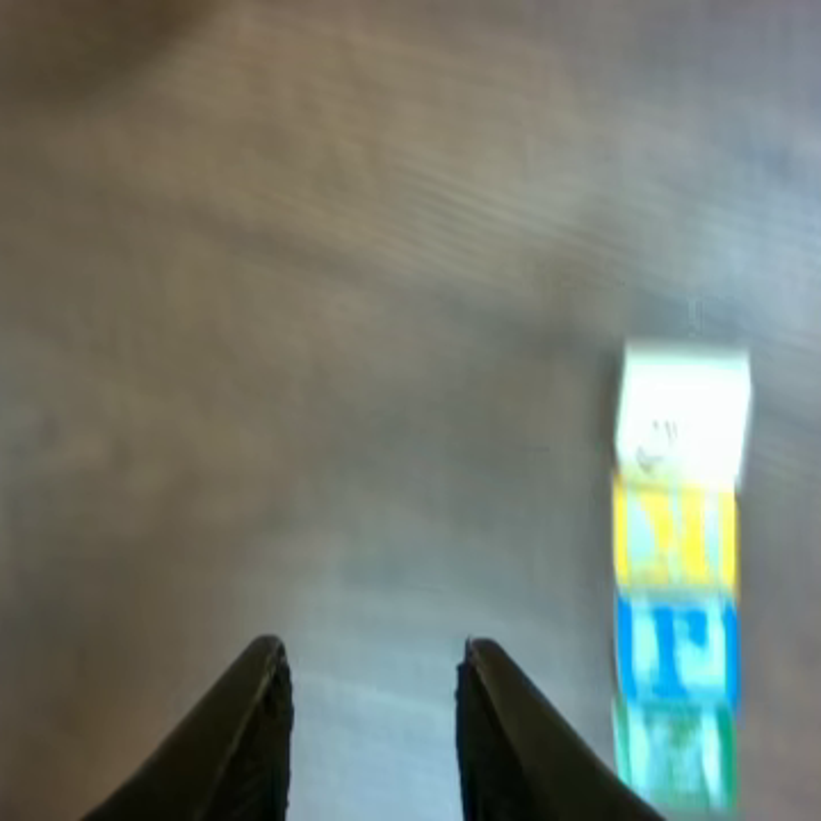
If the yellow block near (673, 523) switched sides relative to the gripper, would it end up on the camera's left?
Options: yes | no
yes
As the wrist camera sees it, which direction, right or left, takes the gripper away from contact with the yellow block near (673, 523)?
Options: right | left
left
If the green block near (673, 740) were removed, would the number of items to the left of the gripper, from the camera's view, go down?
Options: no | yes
no
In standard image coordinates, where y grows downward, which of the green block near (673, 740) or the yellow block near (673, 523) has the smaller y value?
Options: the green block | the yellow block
the yellow block
